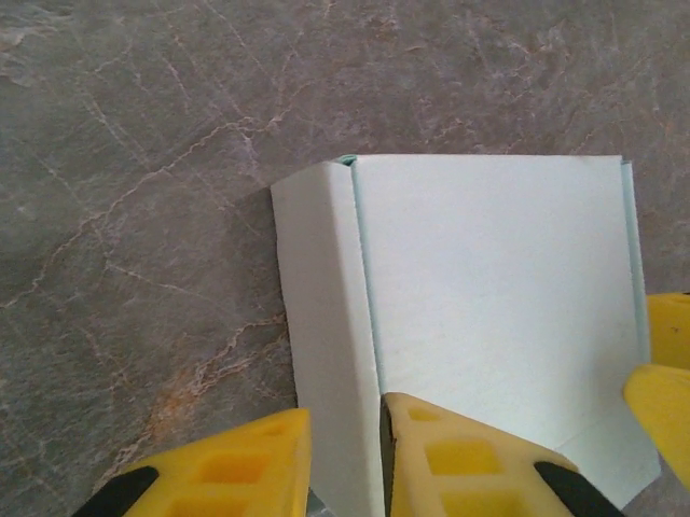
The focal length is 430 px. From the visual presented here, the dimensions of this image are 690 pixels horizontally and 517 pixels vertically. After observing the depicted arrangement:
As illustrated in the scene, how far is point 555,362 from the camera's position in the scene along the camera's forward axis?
0.147m

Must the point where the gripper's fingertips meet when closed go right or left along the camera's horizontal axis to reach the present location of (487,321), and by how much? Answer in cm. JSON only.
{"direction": "right", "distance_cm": 4.4}

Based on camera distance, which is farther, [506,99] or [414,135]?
[506,99]

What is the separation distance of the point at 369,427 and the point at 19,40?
0.423 feet

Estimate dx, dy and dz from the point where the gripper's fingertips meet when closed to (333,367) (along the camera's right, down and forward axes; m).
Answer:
(-0.003, -0.005, 0.021)

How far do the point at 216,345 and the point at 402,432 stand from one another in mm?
72

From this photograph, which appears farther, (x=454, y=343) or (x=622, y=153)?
(x=622, y=153)

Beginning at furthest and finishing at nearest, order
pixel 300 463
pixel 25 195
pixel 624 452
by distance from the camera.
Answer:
pixel 624 452
pixel 25 195
pixel 300 463

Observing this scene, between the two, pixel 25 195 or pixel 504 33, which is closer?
pixel 25 195

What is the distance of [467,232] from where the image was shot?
0.413 feet

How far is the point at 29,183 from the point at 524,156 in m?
0.146

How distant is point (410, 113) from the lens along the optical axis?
17.1 centimetres

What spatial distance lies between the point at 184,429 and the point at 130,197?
0.222 ft

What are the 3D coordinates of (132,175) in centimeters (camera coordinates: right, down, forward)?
(-5.7, -2.3, 11.6)

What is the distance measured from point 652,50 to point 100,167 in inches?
13.98

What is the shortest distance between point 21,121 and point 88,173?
0.060 feet

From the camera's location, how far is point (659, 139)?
294 millimetres

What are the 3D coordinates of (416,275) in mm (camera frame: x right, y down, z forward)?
(21, 4, 115)

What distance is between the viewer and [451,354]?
120 mm

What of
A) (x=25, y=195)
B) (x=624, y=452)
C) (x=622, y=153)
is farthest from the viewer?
(x=622, y=153)

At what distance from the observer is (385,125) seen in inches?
6.45

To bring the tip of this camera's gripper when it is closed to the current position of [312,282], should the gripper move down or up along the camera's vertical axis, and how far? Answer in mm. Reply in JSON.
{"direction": "up", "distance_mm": 28}

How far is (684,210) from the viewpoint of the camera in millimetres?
314

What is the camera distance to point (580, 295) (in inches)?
6.21

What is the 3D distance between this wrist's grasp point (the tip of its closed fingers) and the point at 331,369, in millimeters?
23

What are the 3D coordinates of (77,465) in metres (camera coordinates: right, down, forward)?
(-0.067, 0.053, 0.108)

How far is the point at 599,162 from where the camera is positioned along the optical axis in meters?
0.170
